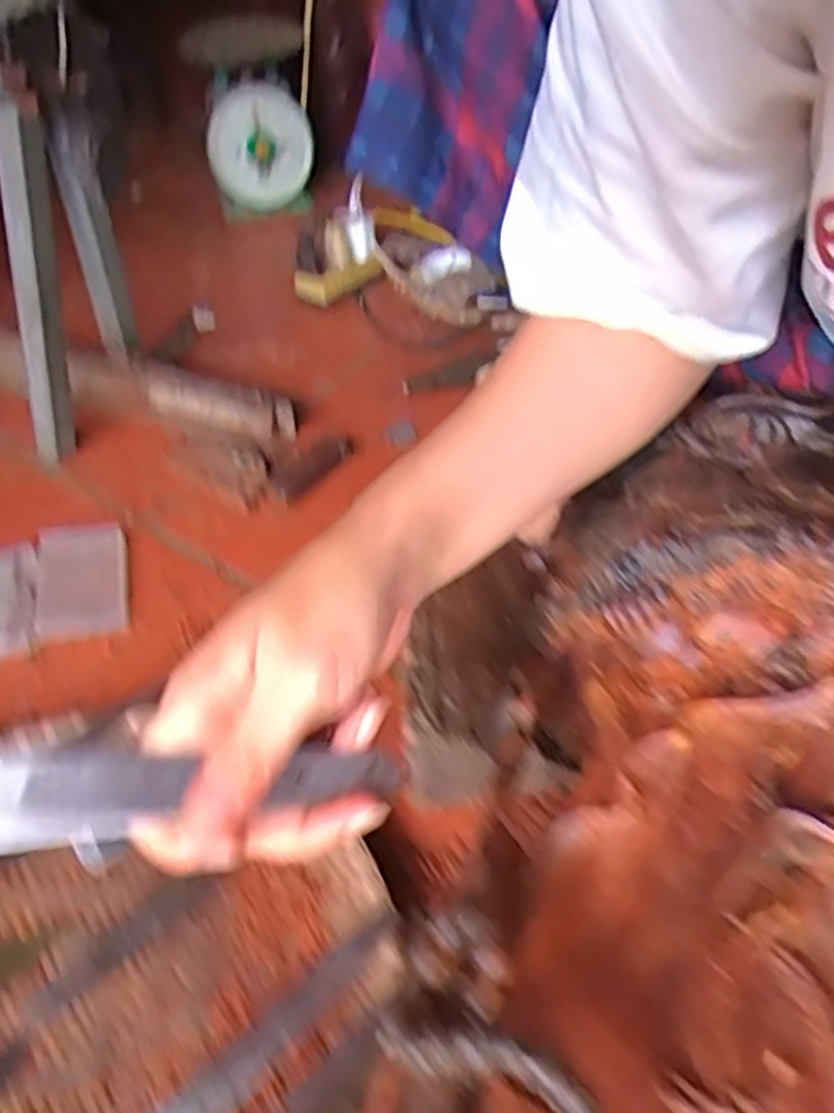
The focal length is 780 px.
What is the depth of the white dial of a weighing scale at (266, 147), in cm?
100.4
